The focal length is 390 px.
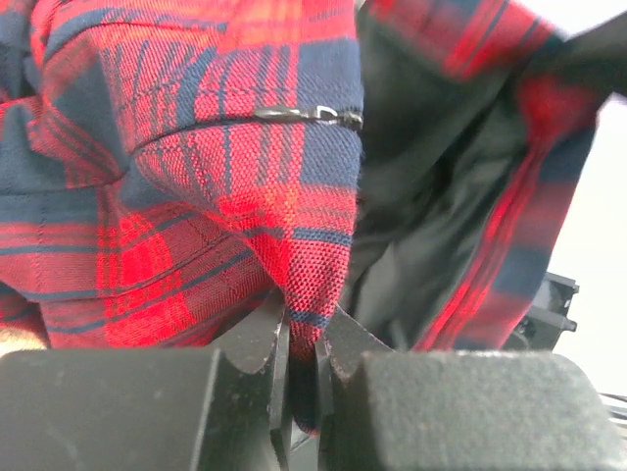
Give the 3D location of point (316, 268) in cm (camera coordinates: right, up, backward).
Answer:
(0.3, -0.8, -10.2)

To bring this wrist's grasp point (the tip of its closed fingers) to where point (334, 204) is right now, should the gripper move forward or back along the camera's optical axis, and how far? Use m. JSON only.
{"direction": "back", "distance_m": 0.044}

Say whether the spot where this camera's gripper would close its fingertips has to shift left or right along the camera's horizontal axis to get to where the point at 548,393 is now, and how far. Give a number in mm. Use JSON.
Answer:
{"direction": "right", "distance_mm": 22}

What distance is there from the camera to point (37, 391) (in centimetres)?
3.2

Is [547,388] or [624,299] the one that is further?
[624,299]

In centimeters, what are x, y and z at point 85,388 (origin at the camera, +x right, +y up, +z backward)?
(-1.9, -1.3, -3.2)

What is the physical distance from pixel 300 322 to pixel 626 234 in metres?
0.649

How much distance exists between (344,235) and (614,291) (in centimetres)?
67.8

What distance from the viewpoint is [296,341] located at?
102 mm

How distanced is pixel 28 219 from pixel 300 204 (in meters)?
0.175

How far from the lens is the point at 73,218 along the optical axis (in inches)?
7.93

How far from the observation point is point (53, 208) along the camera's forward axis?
0.203 m

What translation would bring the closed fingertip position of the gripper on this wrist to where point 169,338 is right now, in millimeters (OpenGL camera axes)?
(-62, -28, -28)

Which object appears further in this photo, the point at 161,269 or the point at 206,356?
the point at 161,269

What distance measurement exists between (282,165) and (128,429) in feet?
0.286

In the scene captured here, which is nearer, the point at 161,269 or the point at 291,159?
the point at 291,159

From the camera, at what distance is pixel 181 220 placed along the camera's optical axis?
0.170m

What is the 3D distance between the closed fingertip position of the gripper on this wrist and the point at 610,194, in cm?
59.9

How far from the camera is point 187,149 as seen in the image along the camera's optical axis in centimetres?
11.9

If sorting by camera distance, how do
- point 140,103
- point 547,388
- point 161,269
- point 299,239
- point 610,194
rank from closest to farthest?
point 547,388
point 299,239
point 140,103
point 161,269
point 610,194

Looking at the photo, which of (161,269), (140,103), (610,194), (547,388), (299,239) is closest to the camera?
(547,388)

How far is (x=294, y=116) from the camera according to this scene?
110 mm

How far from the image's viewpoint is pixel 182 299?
0.177 m

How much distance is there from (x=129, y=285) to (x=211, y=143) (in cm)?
10.4

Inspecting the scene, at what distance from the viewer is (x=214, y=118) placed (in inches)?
4.59

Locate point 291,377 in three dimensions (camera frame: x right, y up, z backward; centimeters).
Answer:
(-0.4, -3.7, -10.4)

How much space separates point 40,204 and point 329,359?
0.656ft
